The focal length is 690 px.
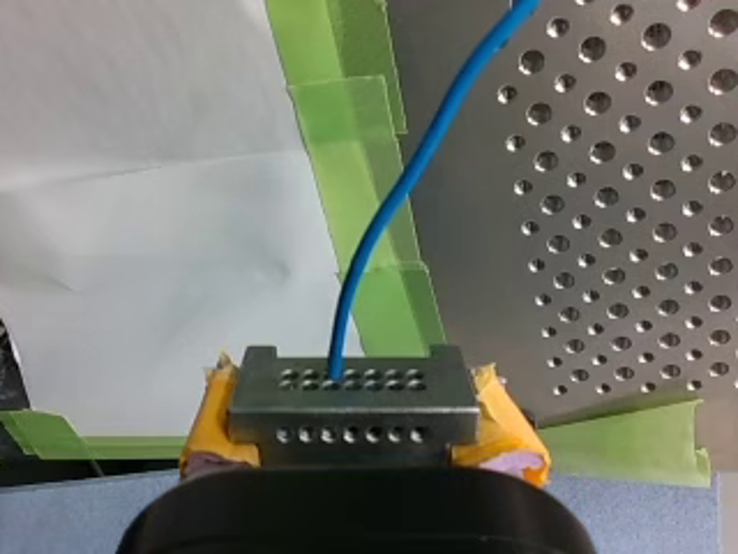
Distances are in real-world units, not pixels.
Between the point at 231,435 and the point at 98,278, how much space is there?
0.973 feet

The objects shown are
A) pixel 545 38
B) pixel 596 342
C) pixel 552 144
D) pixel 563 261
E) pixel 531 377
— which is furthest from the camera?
pixel 531 377

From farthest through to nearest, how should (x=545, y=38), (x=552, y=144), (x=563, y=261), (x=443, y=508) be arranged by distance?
(x=563, y=261) > (x=552, y=144) > (x=545, y=38) > (x=443, y=508)

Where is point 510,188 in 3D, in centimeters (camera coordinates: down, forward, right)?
(-3.6, 28.6, 5.7)

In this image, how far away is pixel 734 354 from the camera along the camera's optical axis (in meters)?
0.32

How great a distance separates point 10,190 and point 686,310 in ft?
1.11

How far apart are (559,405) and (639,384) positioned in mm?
41

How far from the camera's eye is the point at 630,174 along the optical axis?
0.28 meters

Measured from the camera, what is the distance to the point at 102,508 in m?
0.49

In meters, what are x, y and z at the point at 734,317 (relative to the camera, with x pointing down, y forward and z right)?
(0.017, 0.305, 0.156)

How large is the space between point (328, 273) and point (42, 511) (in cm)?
33.1

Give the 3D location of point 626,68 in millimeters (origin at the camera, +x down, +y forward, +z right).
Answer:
(-73, 249, 89)

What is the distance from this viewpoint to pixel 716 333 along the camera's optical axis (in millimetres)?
318

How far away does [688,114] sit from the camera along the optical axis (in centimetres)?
25.6

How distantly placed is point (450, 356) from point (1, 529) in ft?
1.73

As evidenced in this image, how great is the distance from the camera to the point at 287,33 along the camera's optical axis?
0.858 ft

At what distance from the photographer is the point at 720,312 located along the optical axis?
1.003ft

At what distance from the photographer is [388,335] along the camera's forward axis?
35.6 cm

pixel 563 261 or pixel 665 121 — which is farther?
pixel 563 261

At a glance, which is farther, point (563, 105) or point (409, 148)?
point (409, 148)

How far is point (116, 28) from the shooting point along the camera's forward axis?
28.0cm

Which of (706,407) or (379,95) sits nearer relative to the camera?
(379,95)
